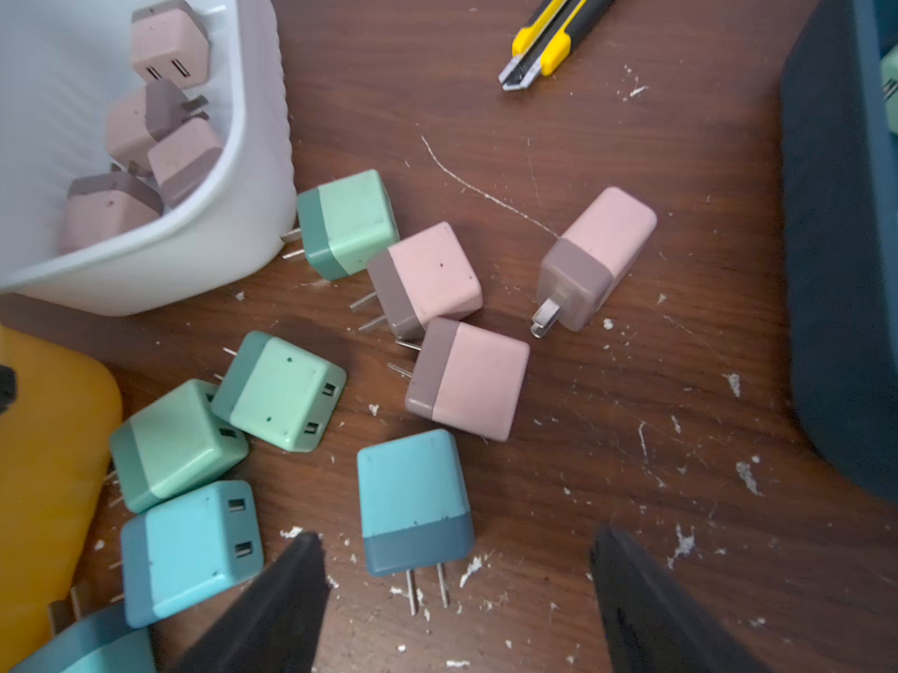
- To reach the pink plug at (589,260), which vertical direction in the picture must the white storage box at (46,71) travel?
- Down.
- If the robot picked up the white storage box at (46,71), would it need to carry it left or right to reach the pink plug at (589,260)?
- Right.
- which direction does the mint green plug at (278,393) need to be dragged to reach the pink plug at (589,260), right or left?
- Right.
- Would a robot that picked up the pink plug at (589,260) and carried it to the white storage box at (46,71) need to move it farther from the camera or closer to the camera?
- Farther.
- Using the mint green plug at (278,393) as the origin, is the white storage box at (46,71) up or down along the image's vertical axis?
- Up.
